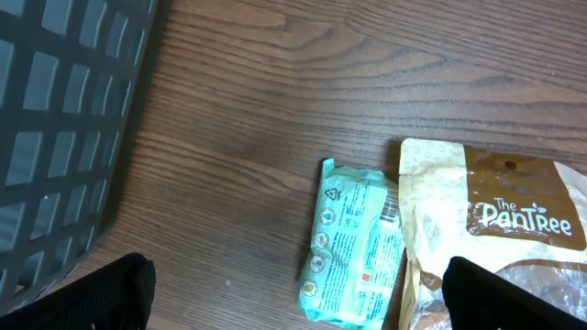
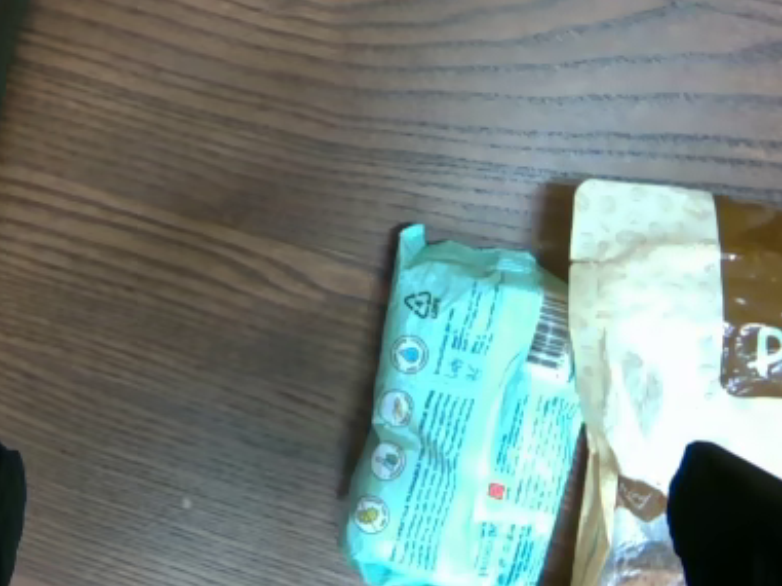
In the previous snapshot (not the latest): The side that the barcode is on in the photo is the right.
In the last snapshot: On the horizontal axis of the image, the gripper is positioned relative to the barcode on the left.
